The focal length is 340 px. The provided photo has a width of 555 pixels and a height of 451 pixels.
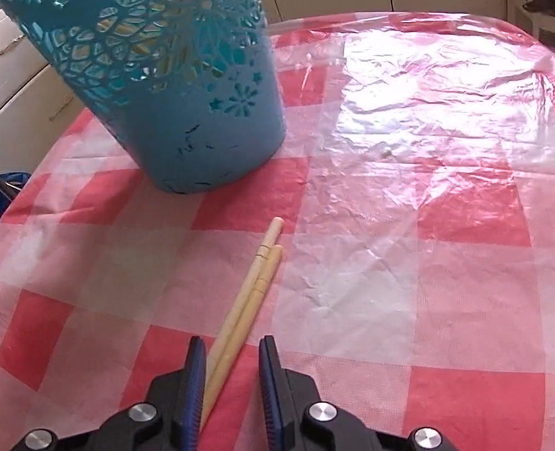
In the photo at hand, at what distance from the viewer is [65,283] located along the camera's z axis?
6.87 inches

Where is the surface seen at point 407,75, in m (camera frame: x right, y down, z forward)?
(0.097, -0.110, 0.221)

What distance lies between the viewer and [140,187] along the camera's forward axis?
213mm

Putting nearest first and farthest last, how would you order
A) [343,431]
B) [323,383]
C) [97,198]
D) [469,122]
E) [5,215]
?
[343,431], [323,383], [469,122], [97,198], [5,215]

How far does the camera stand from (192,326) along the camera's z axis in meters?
0.139

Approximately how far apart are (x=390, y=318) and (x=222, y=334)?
0.067 m

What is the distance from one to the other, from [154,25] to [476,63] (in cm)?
23.3

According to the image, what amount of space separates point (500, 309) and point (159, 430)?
0.127 meters

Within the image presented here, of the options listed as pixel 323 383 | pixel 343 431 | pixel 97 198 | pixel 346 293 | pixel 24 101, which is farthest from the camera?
pixel 24 101

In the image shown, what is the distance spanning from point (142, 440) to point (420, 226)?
13.5 cm

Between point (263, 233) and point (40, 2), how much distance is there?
149 millimetres

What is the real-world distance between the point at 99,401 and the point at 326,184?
0.153m

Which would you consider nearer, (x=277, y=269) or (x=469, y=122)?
(x=277, y=269)

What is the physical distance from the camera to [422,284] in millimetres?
128

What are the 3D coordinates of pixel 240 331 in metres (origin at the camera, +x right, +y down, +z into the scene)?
(-0.014, 0.042, 0.131)

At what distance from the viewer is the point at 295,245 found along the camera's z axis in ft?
0.509

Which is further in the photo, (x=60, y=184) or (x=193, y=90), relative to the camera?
(x=60, y=184)

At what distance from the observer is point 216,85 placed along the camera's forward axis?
0.150 metres

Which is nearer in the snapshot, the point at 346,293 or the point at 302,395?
the point at 302,395

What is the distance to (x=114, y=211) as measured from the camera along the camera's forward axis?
20.4cm

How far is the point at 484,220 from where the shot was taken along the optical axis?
0.137 meters

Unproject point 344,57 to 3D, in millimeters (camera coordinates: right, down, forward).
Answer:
(59, -140, 257)

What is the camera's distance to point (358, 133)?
19.4 centimetres
